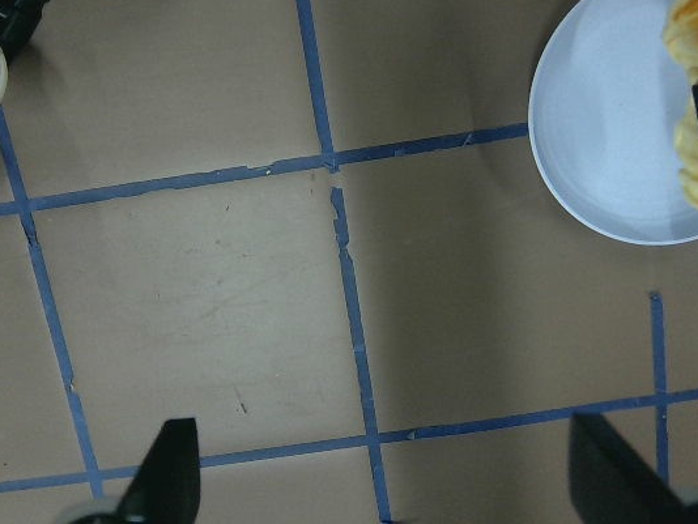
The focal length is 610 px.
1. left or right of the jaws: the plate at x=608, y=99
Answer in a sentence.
For the plate at x=608, y=99, it's right.
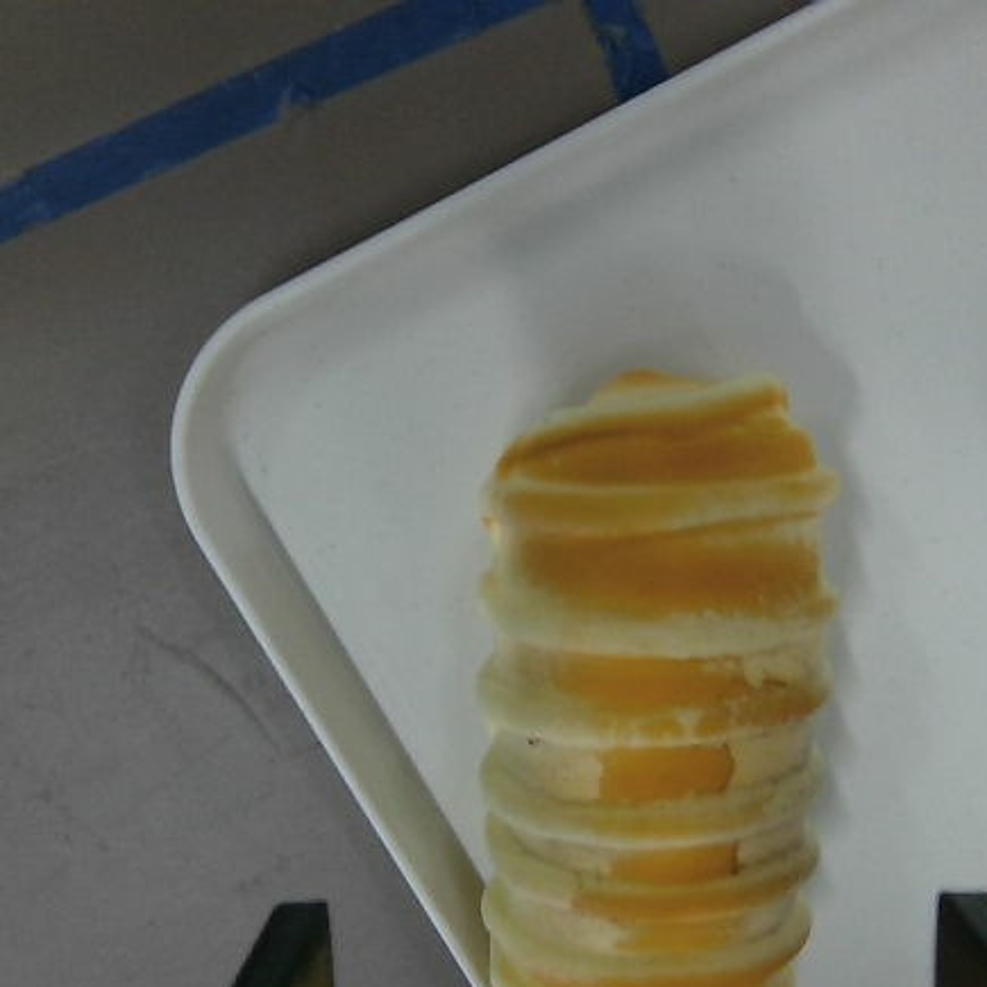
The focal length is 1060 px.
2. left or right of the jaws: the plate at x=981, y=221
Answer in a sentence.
For the plate at x=981, y=221, it's right.
